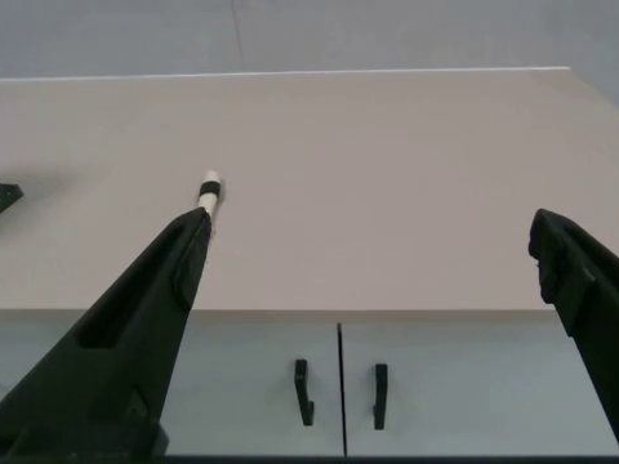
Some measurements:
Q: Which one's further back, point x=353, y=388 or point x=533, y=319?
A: point x=353, y=388
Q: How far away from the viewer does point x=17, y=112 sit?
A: 26.4 in
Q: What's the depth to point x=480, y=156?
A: 19.6 in
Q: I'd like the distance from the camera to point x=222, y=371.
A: 16.0 in
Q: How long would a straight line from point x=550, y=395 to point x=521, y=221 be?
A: 6.6 in
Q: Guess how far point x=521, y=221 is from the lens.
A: 15.8 in
